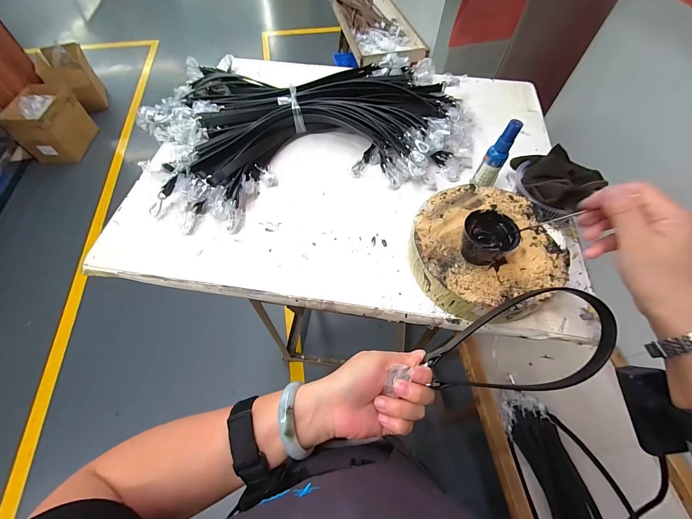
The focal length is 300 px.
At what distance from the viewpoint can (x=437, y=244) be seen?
397 mm

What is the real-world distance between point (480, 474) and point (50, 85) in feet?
9.725

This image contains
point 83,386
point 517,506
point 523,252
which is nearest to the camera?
point 523,252

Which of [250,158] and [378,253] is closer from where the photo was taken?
[378,253]

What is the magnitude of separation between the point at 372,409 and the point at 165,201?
445 mm

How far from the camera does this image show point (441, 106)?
574 millimetres

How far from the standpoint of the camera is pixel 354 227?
47.6 centimetres

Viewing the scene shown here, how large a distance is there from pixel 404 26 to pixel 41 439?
8.746 ft

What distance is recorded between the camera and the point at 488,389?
0.725 metres

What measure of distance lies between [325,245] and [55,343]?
157.5 cm

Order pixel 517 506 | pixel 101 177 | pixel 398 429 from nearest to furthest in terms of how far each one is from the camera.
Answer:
1. pixel 398 429
2. pixel 517 506
3. pixel 101 177

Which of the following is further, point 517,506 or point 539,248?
point 517,506

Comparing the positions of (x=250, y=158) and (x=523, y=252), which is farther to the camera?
(x=250, y=158)

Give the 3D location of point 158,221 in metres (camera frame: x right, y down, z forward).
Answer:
(-0.299, -0.060, 0.475)

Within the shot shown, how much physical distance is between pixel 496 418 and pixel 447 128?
2.139 feet

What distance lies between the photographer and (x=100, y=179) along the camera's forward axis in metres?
1.931

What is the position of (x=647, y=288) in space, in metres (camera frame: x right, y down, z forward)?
(0.241, 0.023, 0.237)

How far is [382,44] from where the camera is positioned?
1643mm

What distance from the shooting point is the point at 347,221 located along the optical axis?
480mm

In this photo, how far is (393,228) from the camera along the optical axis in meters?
0.473

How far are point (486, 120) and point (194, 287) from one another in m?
0.641

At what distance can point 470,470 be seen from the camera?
3.602ft

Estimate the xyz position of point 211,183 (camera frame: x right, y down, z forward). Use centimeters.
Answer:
(-21.7, -12.2, 47.8)
